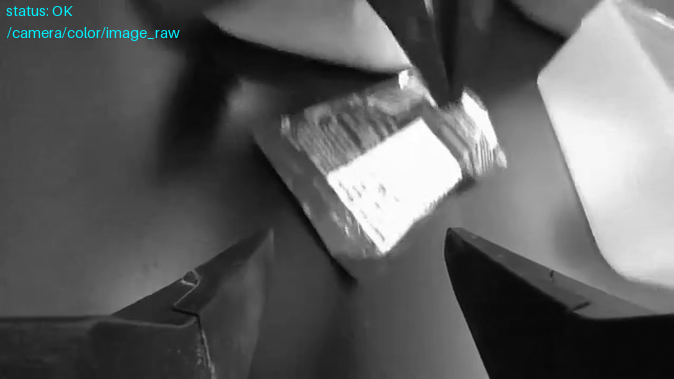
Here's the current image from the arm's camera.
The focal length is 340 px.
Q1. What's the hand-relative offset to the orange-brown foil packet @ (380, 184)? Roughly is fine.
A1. right by 1 cm, up by 0 cm and forward by 5 cm

